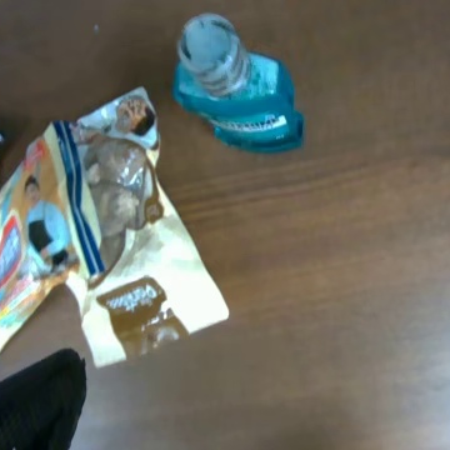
The end effector reaches the blue mouthwash bottle with its fingertips after moving 1.0 in to the left, 1.9 in up and 6.7 in forward.
Along the gripper's pointing direction, the packet at [151, 300] lies ahead of the fingertips by 8.6 in.
Seen from the wrist camera, the packet at [151, 300] is offset from the fingertips by 4.3 in to the left.
